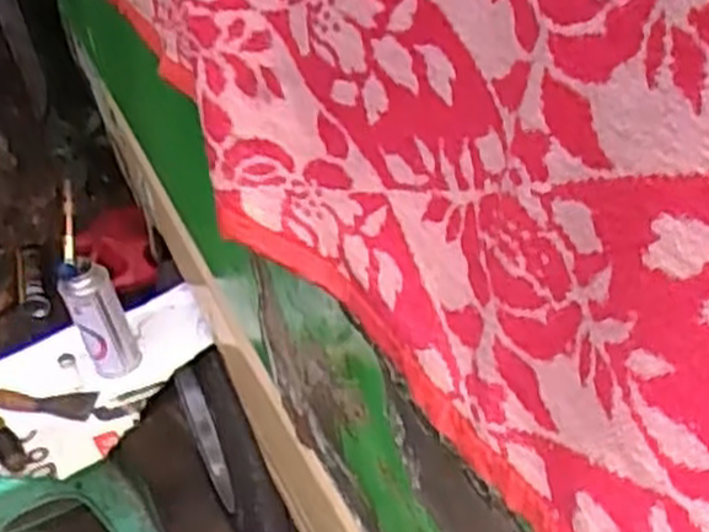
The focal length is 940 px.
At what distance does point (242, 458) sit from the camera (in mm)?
1370

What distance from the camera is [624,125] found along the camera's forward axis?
0.387 m

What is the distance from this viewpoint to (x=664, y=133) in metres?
0.361

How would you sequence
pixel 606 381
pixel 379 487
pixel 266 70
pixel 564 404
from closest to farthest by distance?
pixel 606 381 → pixel 564 404 → pixel 266 70 → pixel 379 487

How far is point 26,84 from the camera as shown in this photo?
216.9 centimetres

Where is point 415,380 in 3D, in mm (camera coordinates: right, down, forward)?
(40, 73, 601)

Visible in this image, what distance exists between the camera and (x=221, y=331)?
1.313 metres

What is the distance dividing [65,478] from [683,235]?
1.021m

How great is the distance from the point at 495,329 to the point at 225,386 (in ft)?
2.851

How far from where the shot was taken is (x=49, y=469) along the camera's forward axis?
1.216 metres

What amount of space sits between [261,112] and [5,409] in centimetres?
76.8

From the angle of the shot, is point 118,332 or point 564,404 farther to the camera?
point 118,332

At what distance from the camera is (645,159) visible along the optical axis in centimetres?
37.7

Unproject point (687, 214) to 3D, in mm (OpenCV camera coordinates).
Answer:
(130, -20, 359)

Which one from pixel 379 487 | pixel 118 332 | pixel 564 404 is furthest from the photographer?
pixel 118 332

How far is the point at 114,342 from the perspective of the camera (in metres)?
1.300

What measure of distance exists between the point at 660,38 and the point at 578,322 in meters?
0.143

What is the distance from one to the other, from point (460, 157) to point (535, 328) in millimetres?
121

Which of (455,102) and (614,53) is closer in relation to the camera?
(614,53)

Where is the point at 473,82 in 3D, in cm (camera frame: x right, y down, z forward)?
(6.9, -10.6, 53.9)

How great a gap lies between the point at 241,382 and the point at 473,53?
86.3cm

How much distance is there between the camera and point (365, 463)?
79.2 centimetres
